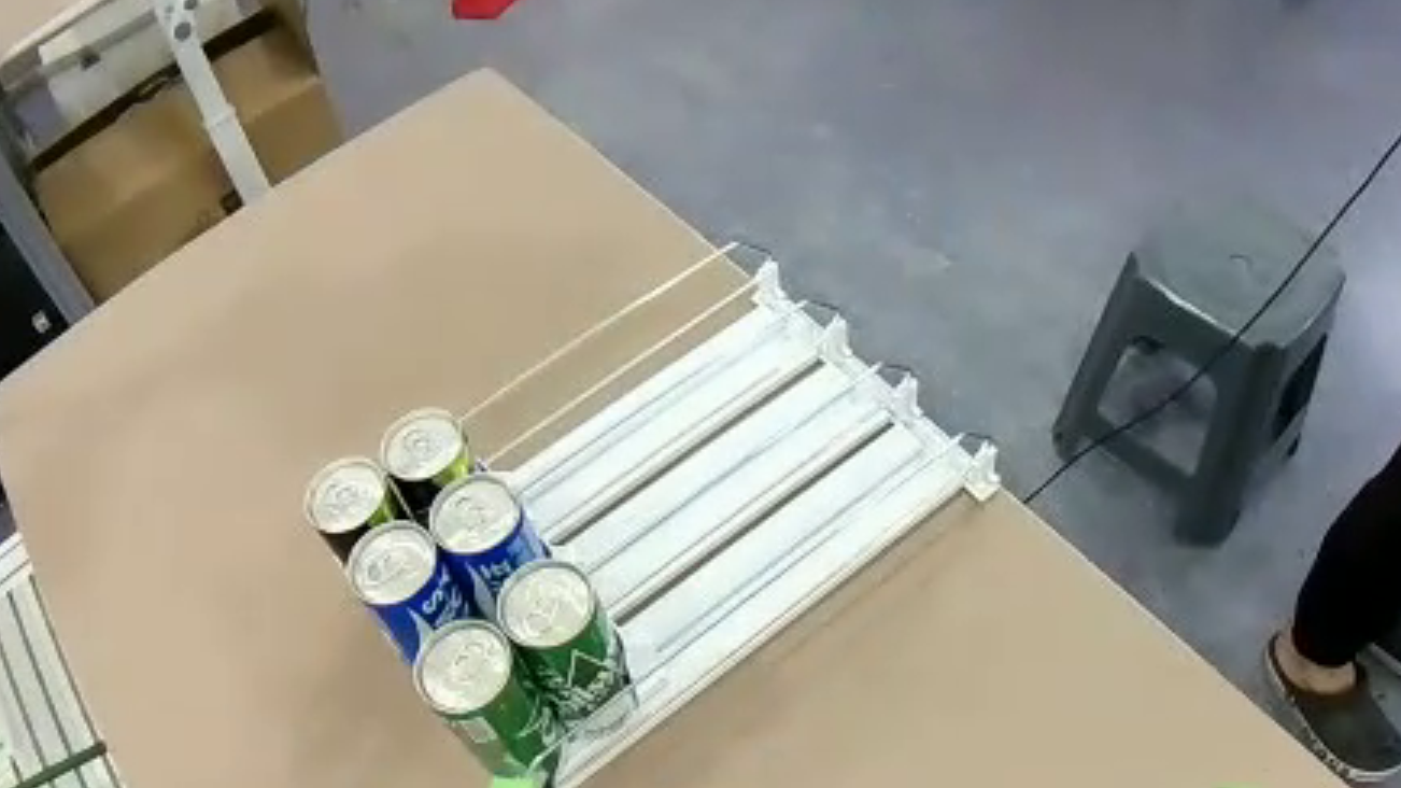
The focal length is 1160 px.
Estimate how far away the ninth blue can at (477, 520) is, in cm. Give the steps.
Real size ≈ 5.8 cm
Edges: (456, 486), (510, 574)
Size in the image = √((510 - 456)² + (574 - 486)²) = 103 px
Depth = focal length × real size / size in the image = 1160 × 5.8 / 103 = 65.3 cm
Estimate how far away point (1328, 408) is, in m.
1.934
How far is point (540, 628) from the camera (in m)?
0.577
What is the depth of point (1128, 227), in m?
2.172
